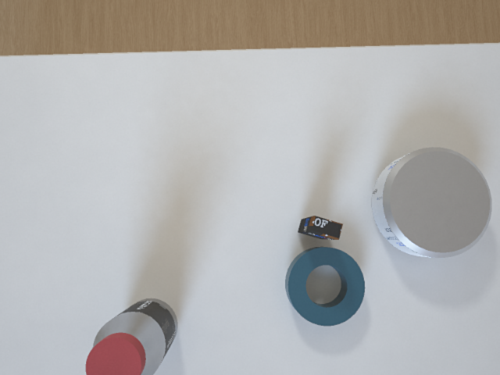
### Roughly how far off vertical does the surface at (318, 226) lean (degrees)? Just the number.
90

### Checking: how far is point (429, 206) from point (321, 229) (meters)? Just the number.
0.09

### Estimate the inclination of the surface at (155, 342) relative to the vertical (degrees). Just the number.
22

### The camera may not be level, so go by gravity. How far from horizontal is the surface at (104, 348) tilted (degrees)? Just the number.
0

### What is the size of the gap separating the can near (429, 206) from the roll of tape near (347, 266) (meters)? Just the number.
0.03

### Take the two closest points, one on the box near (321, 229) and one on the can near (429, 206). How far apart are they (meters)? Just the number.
0.04

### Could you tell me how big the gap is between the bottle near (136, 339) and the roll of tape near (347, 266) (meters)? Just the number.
0.09

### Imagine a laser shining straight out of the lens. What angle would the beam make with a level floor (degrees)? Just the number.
83

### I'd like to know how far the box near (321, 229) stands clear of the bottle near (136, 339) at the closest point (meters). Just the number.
0.12

